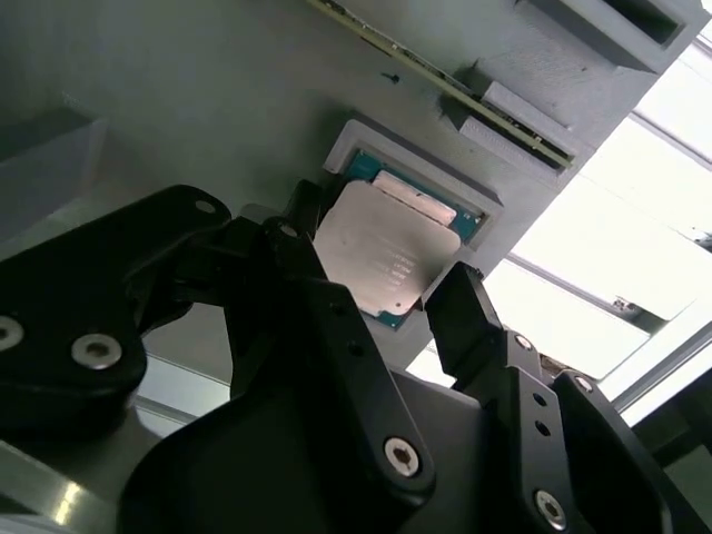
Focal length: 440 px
**Question:** Checking: how far is the surface at (57, 228) from my camera right now?
1. 11.5 cm
2. 16.2 cm
3. 22.9 cm
**Answer:** 2.

**Question:** Answer this for the image: the surface at (203, 338) closer to the camera than the surface at (46, 71)?
1. Yes
2. No
**Answer:** 2.

**Question:** How far away does the cpu at (378, 238) sit from the point where this was shot?
1. 7.0 cm
2. 14.5 cm
**Answer:** 2.

